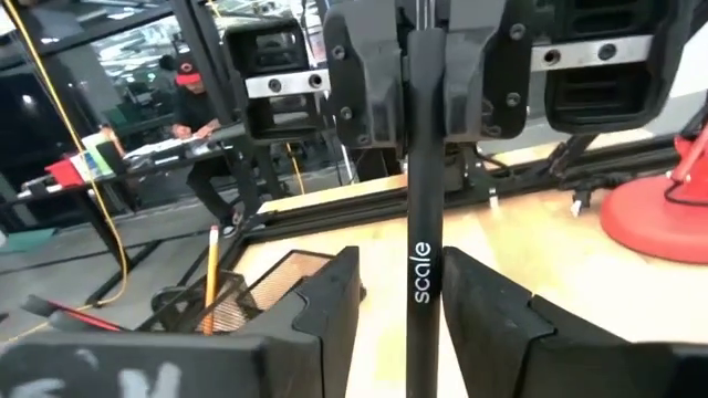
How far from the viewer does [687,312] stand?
302mm

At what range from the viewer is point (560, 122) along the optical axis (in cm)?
16.0

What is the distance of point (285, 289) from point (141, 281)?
2340 mm

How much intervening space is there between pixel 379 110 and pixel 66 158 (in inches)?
92.29

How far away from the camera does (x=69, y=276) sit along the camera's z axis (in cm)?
269.9

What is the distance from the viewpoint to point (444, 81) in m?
0.10

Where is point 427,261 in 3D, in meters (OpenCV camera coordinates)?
(0.021, 0.017, 0.105)

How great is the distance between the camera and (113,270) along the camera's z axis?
2594 mm

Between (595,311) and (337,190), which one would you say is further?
(337,190)

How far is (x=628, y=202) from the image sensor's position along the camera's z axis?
408 millimetres

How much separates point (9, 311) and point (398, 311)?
3241 millimetres

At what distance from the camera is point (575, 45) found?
0.14 m

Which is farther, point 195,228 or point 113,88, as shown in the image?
point 113,88

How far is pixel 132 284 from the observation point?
92.28 inches

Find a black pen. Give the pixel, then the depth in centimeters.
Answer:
(420,222), 10.4 centimeters

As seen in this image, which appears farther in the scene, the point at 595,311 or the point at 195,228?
the point at 195,228

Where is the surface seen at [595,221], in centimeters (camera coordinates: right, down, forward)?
(29.4, 2.4, 43.7)

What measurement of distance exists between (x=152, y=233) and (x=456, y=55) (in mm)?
3485
